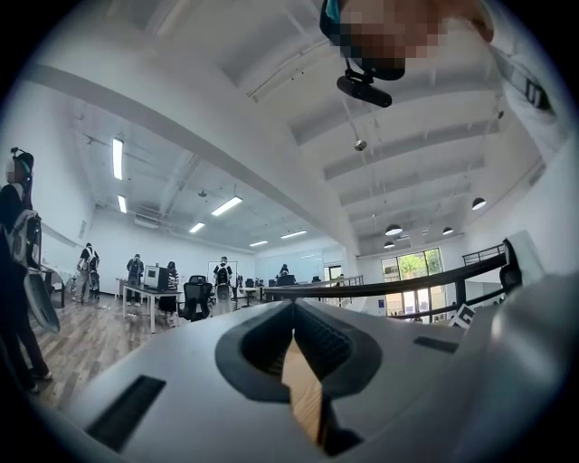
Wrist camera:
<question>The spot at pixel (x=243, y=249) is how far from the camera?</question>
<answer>6.440 m.</answer>
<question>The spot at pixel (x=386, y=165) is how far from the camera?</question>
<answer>3.088 m.</answer>
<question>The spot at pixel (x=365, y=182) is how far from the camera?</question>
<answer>3.773 m.</answer>
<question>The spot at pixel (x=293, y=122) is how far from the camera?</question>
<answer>2.098 m.</answer>
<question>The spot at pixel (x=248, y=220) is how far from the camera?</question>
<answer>5.375 m.</answer>
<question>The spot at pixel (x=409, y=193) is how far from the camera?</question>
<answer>3.941 m.</answer>
